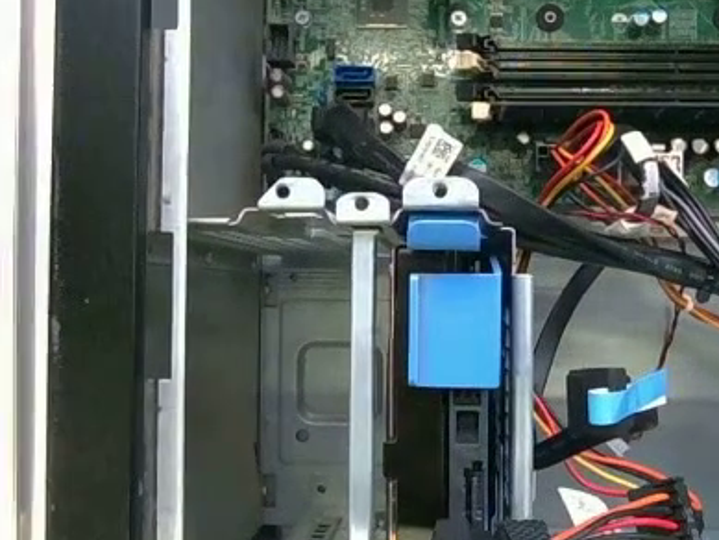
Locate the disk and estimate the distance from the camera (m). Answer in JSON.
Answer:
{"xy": [457, 326], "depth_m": 0.166}

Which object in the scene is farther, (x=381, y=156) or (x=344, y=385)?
(x=344, y=385)

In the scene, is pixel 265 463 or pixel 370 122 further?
pixel 265 463

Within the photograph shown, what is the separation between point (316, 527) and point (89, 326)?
0.576 feet

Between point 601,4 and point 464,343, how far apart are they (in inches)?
7.95

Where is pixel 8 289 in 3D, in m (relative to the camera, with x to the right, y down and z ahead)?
(-0.158, 0.009, 0.350)

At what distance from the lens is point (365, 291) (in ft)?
0.563

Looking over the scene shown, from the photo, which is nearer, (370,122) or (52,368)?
(52,368)

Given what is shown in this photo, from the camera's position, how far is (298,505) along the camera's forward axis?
0.325 m

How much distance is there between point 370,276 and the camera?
6.73 inches

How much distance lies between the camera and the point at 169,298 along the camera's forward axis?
0.164 metres

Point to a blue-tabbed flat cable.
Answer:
[621,398]

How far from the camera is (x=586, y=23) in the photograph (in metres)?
0.301

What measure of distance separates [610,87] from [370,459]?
7.80 inches

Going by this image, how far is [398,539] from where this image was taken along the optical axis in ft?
0.560

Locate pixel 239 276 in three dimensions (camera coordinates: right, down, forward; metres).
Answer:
(-0.046, 0.003, 0.293)

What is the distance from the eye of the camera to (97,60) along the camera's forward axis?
16.1cm

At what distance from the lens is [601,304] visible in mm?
314

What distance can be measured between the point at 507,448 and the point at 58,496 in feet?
0.326
